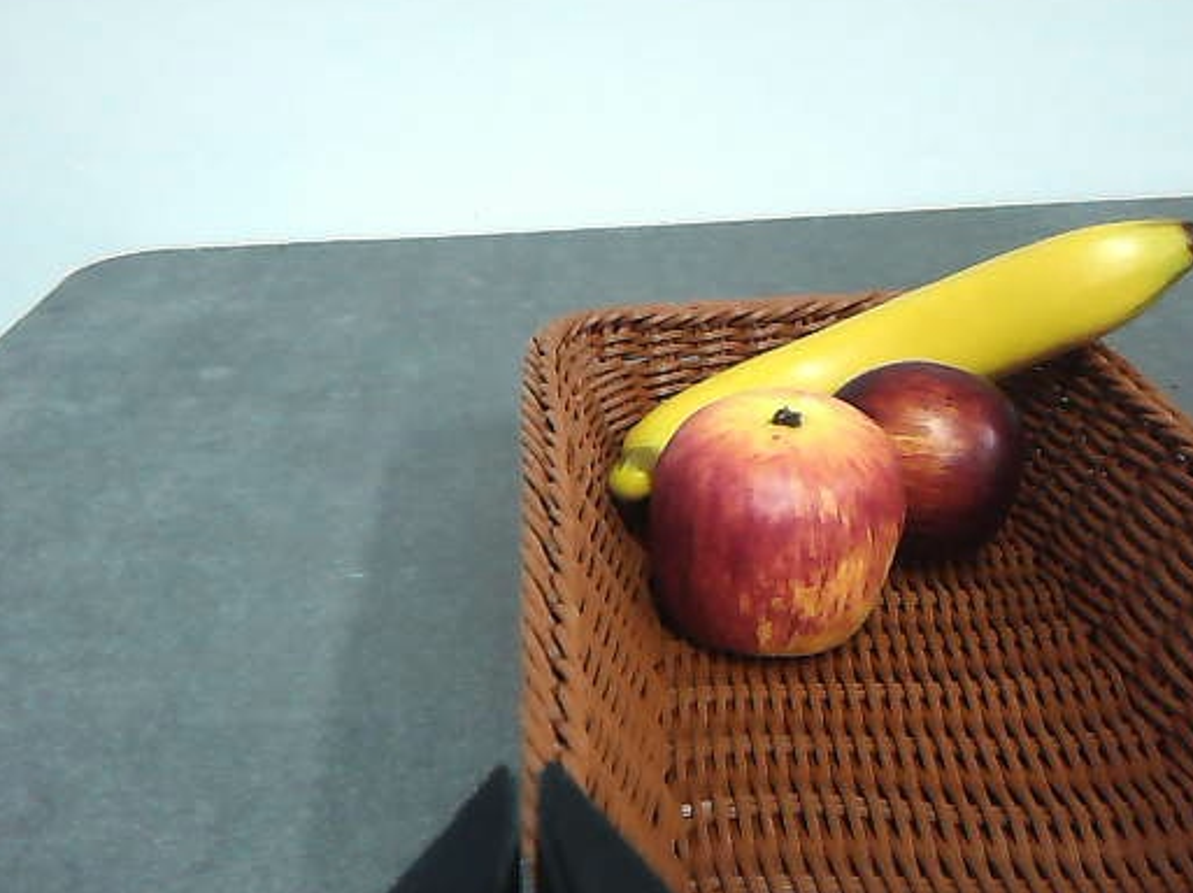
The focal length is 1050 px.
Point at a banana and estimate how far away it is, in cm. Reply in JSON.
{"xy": [933, 336], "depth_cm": 34.4}
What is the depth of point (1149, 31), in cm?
63.7
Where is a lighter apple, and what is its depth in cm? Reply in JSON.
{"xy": [775, 522], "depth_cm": 27.1}
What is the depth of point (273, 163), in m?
0.660
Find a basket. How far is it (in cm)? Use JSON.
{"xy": [1070, 752], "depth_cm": 27.5}
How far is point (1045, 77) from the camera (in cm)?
65.0
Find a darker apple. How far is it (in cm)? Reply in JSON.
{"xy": [952, 445], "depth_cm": 30.8}
